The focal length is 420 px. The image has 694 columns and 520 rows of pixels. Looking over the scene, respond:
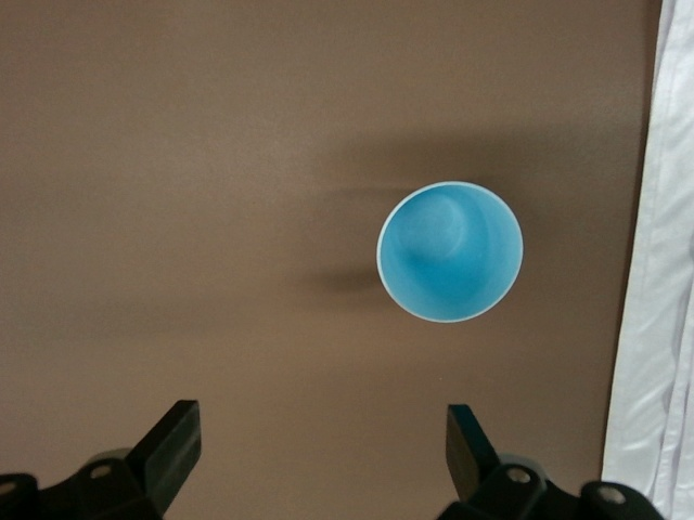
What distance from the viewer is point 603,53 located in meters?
0.270

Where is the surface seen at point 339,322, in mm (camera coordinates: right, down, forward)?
(-8, 44, 323)

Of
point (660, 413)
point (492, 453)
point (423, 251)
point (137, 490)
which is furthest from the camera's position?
point (660, 413)

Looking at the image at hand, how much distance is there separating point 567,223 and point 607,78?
97mm

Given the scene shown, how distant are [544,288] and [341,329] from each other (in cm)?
15.5

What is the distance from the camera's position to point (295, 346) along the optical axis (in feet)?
1.079

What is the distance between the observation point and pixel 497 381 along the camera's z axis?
32.9cm

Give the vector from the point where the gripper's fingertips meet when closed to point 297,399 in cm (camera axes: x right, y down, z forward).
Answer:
(-3.2, 4.7, 17.5)

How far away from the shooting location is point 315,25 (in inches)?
10.76

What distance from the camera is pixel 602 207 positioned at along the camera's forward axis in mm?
294

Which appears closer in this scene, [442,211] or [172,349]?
[442,211]

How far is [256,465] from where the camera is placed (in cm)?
35.7

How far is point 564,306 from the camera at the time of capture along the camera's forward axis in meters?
0.312

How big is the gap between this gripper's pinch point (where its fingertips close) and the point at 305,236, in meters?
0.167

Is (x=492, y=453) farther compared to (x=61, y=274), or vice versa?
(x=61, y=274)

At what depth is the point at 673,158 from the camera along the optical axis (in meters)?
0.283

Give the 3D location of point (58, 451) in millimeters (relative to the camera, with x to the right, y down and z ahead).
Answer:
(-254, 162, 362)

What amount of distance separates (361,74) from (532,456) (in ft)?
1.067

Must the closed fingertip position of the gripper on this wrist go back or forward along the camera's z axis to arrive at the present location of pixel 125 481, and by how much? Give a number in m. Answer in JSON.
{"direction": "back", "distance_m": 0.063}

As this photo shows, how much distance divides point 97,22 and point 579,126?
0.331 metres

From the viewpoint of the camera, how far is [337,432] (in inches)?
13.61

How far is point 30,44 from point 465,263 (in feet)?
1.090

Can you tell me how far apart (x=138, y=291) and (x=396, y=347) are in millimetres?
204

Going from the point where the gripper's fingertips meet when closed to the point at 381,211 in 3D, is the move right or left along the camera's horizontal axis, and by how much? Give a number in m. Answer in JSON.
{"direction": "right", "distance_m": 0.032}

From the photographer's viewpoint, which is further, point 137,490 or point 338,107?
point 338,107

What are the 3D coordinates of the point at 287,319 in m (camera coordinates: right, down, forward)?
(-0.048, 0.042, 0.324)

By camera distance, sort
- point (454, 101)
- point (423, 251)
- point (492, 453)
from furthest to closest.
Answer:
point (423, 251)
point (454, 101)
point (492, 453)
